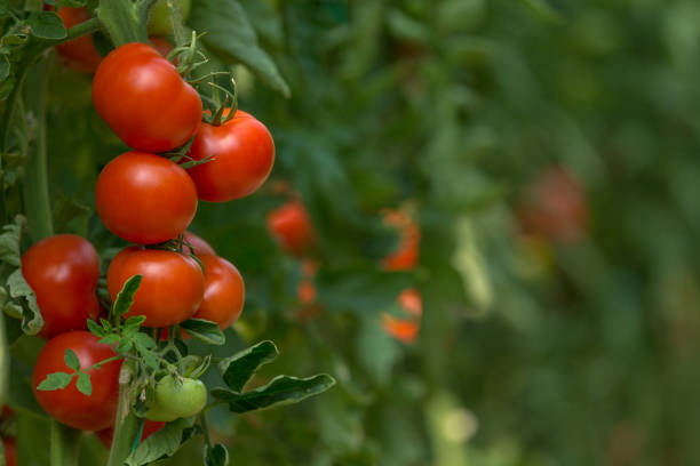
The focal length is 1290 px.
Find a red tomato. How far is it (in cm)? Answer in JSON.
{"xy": [145, 99], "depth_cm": 79.5}
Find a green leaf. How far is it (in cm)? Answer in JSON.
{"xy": [275, 393], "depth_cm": 83.6}
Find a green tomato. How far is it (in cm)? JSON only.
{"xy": [177, 399], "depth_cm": 78.3}
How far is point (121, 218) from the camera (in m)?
0.81
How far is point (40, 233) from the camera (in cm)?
88.8
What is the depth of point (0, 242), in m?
0.84
